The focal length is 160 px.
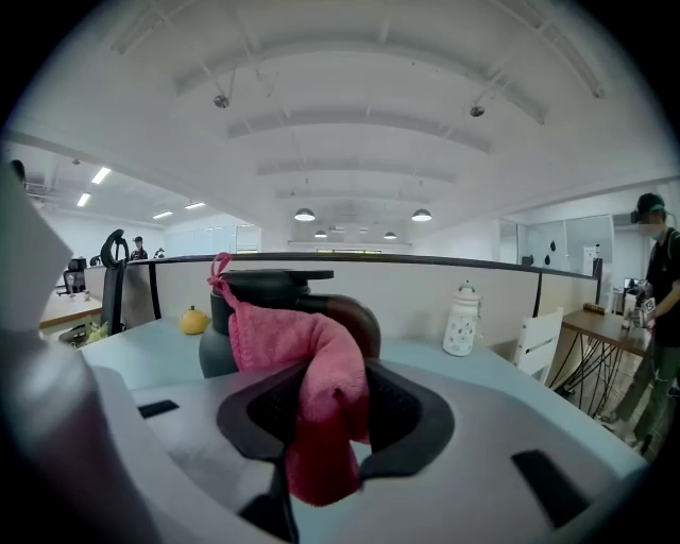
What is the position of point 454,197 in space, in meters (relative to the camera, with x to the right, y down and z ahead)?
(3.246, -2.269, 3.675)

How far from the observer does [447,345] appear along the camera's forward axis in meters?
0.36

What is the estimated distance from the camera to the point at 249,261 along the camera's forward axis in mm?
459

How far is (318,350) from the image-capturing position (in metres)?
0.10

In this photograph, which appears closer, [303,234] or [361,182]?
[361,182]

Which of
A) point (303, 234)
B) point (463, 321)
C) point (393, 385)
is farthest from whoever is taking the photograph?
point (303, 234)

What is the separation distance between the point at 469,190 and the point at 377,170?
2434 mm

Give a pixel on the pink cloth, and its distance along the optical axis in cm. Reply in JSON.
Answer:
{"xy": [312, 393], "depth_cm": 7.3}

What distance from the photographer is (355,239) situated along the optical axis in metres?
6.05

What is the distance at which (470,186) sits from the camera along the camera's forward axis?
10.005 ft

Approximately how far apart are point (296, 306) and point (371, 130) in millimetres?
3764

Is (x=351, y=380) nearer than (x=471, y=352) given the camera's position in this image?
Yes

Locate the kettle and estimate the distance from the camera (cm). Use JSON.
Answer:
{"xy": [261, 284], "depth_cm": 11.6}

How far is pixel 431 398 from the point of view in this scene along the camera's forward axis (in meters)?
0.05

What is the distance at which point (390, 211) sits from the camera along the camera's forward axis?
17.492 feet

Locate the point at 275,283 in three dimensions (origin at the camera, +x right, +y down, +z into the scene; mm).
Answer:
(-49, 5, 119)

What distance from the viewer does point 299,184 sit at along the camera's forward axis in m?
4.17

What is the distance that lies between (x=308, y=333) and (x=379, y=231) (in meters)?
6.32

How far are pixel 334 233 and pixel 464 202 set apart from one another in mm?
4424
